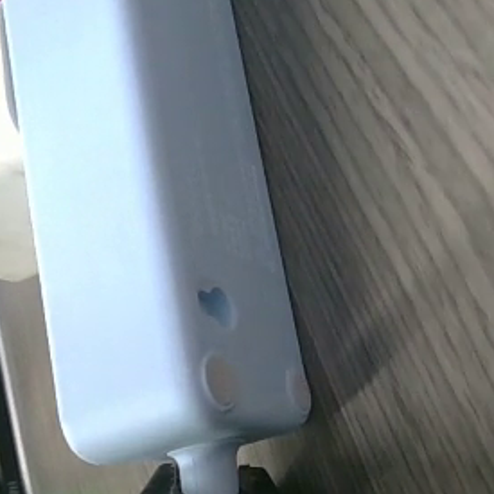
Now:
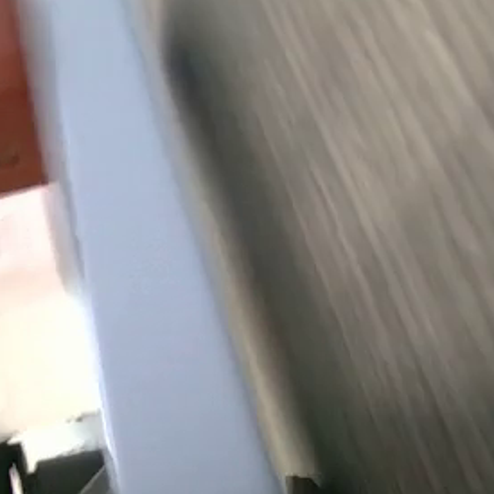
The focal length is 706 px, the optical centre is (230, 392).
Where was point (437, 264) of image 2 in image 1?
out of view
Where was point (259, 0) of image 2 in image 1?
out of view
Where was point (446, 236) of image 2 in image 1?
out of view
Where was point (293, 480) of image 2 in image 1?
on the gripper
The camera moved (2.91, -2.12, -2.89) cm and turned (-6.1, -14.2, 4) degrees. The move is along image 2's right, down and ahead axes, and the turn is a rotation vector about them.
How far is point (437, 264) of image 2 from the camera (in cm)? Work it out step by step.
Same point in image 1: out of view, so can't triangulate
Depth by eye ~ 9.4 cm
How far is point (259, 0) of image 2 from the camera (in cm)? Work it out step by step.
Same point in image 1: out of view, so can't triangulate
Depth by eye ~ 13.9 cm
